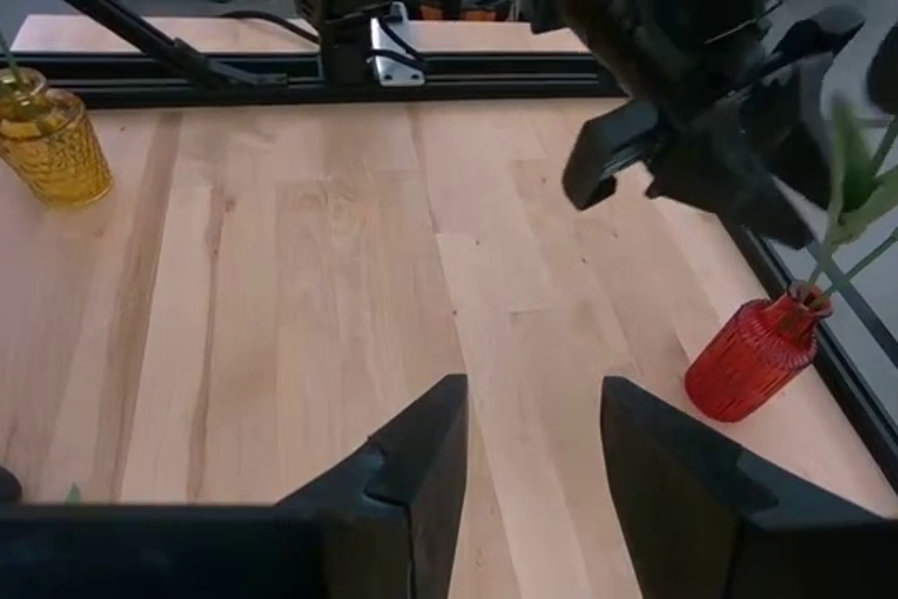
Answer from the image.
Laterally, the green leaf at (893, 183) lies away from the gripper tips by 17.9 cm right.
In the eye-in-hand camera, the up/down gap between the gripper's aim and the green leaf at (893, 183) is 2.0 cm up.
